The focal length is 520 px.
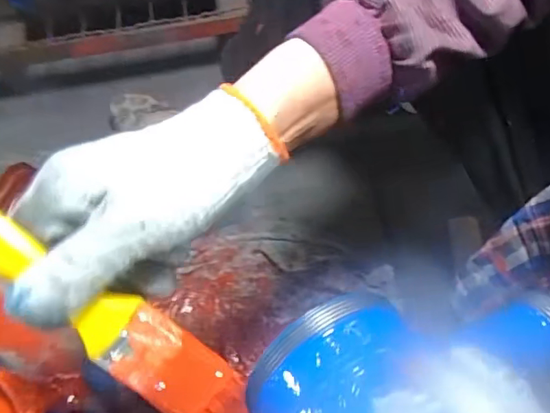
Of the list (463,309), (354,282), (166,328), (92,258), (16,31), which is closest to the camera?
(92,258)

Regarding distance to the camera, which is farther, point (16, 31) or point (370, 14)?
point (16, 31)

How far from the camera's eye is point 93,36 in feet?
2.274

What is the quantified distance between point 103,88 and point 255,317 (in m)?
0.420

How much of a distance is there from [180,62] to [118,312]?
2.025ft

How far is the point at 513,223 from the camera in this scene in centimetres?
37.6

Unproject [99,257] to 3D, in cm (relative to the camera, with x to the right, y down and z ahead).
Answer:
(-7.2, 2.1, 22.7)

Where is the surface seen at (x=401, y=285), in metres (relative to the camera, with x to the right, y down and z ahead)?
(0.170, 0.105, 0.689)

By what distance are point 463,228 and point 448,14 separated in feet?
1.506

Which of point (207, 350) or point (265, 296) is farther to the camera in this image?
point (265, 296)

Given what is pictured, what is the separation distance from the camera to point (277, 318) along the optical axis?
65.0 cm

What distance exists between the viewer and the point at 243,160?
25.1cm

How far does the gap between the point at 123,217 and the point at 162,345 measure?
64 mm

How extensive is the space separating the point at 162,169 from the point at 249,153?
0.041 m

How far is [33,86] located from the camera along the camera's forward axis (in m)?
0.798

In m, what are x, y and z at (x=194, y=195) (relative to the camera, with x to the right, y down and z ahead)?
(-0.036, -0.005, 0.242)

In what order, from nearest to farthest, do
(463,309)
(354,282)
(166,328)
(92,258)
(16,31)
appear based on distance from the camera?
(92,258) < (166,328) < (463,309) < (354,282) < (16,31)

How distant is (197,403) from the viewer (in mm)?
255

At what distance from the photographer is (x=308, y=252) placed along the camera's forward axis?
0.690 metres

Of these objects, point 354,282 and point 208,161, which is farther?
point 354,282

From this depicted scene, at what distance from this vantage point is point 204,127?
256 mm

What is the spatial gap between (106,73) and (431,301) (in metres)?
0.573

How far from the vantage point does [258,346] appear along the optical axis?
641 mm
